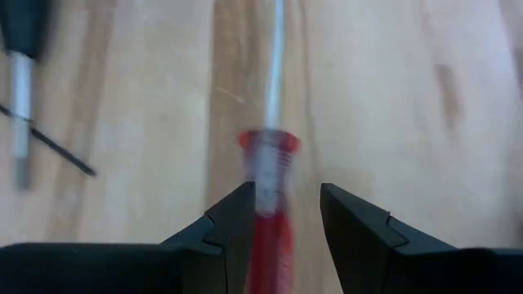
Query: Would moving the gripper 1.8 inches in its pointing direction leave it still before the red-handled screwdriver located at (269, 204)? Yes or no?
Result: no
